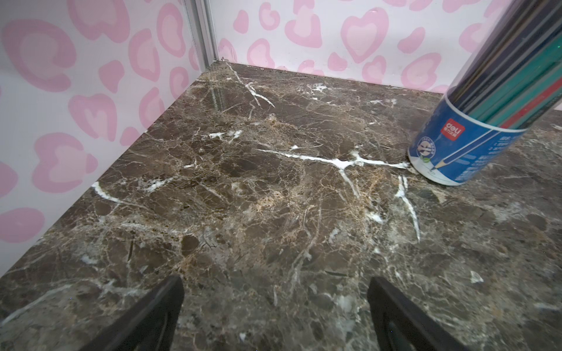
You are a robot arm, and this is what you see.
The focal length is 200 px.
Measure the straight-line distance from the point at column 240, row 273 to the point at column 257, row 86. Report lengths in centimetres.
28.4
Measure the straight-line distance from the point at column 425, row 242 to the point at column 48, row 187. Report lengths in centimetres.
39.0
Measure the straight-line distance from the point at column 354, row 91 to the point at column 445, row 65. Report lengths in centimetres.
14.4
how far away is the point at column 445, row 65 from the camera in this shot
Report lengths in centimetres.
31.5
